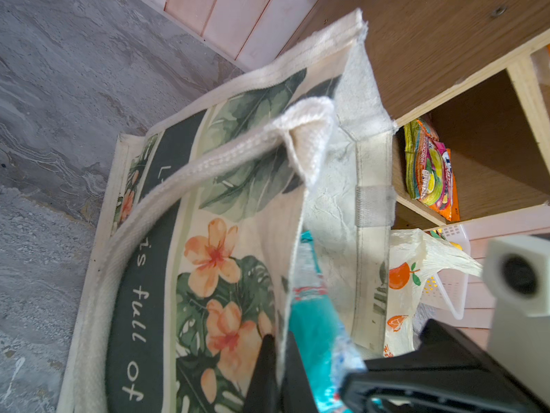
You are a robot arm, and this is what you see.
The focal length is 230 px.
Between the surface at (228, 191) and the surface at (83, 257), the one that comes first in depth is the surface at (228, 191).
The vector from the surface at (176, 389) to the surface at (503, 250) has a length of 0.190 meters.
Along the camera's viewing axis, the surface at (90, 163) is 0.269 meters out.
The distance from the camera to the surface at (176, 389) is 0.117 meters.
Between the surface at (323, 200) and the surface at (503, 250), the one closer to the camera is the surface at (503, 250).
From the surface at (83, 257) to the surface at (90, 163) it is 0.100 meters.
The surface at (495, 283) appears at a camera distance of 0.131 meters.
